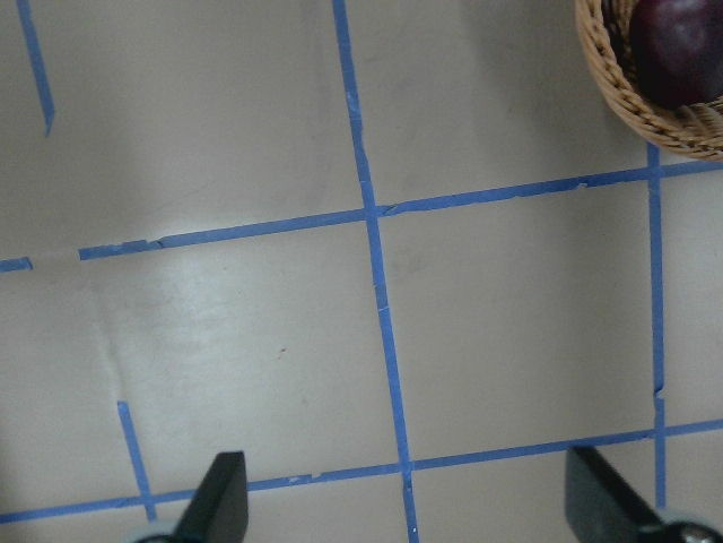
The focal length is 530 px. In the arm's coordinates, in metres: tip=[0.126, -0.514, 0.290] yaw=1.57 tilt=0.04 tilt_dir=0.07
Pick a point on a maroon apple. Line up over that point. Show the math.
Maroon apple: at (676, 34)
Spot straight below the gripper: (377, 288)
Gap right in the picture ≈ 0.206 m
Gap up in the picture ≈ 0.182 m
Picture right, in the arm's axes = (cos(yaw), sin(yaw)) = (cos(1.57), sin(1.57)) = (0.001, 1.000)
Picture up, in the arm's axes = (-sin(yaw), cos(yaw)) = (-1.000, 0.001)
Move = gap right × picture right + gap up × picture up = 0.206 × (0.001, 1.000) + 0.182 × (-1.000, 0.001) = (-0.182, 0.206) m
New position = tip + move = (0.126, -0.514) + (-0.182, 0.206) = (-0.056, -0.308) m
Length of the move = √((-0.182)² + 0.206²) = 0.275 m
Already lined up (within 0.02 m)? 0.275 ≥ 0.02, so no
